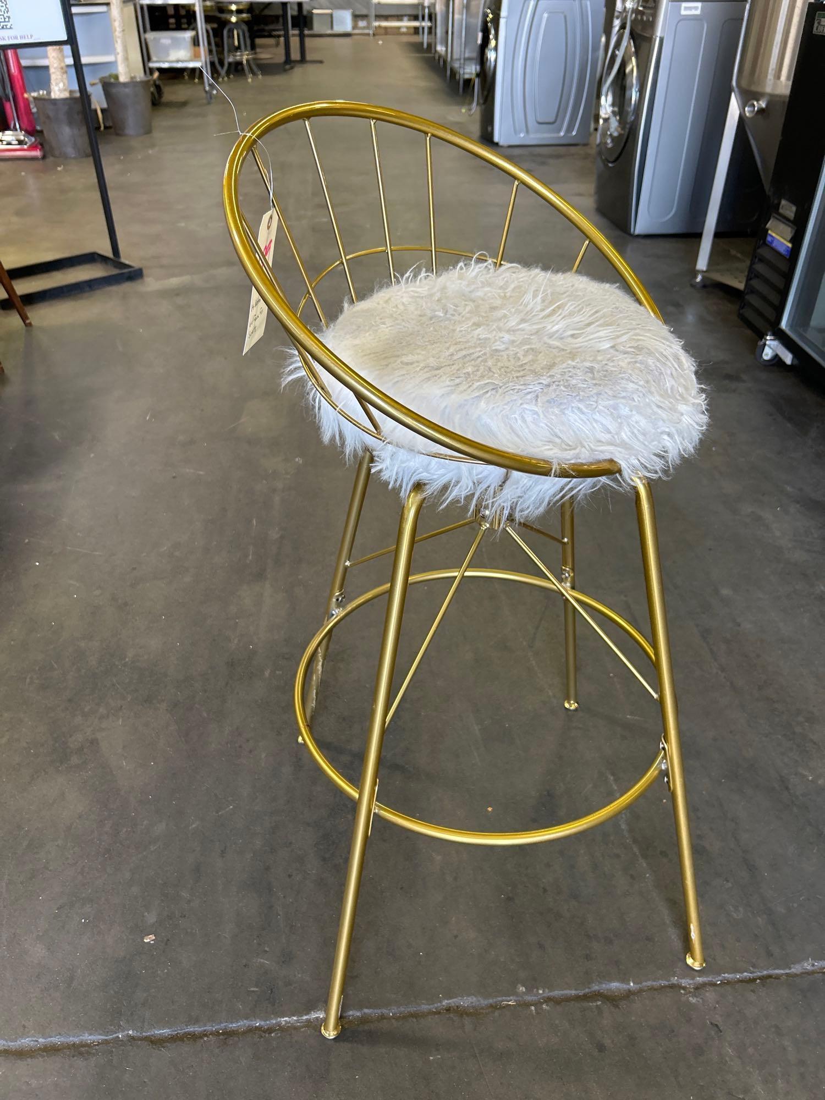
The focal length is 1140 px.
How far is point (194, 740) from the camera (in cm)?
152.7
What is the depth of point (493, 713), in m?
1.568
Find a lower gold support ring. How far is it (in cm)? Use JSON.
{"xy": [446, 829], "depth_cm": 121.7}
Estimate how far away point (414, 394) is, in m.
1.037
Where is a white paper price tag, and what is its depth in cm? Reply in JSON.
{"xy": [256, 298], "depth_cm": 110.1}
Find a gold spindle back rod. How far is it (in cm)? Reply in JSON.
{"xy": [330, 211], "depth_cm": 128.5}
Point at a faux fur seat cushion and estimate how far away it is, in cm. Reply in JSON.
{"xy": [513, 379], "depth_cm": 103.6}
